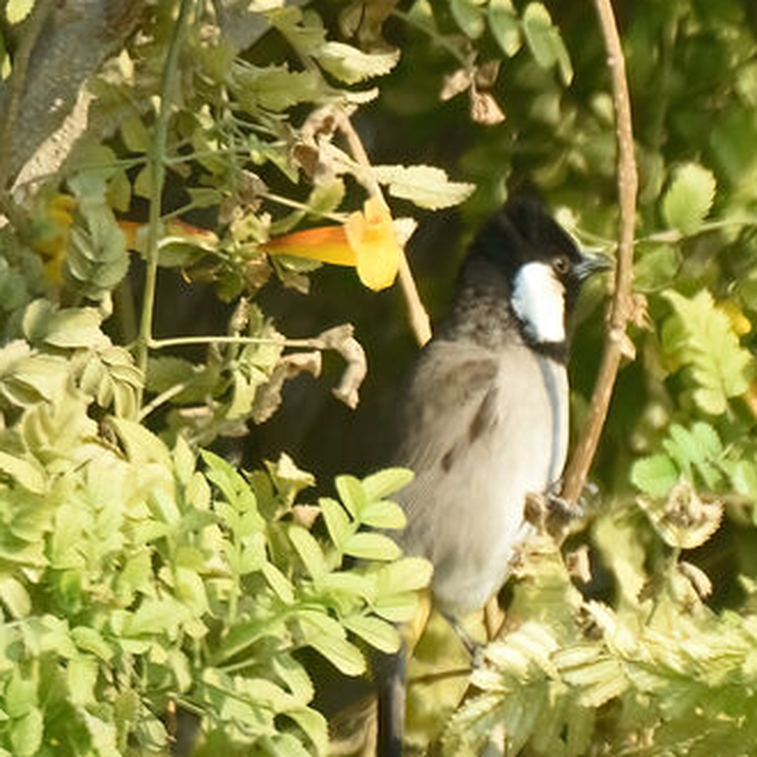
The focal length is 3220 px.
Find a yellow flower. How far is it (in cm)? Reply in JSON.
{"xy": [352, 244], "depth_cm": 79.2}
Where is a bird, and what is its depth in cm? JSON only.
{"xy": [480, 441], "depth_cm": 99.2}
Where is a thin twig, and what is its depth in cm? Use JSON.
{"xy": [622, 196], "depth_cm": 81.6}
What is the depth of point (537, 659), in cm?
74.5
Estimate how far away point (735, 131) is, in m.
0.894
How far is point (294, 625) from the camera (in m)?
0.703
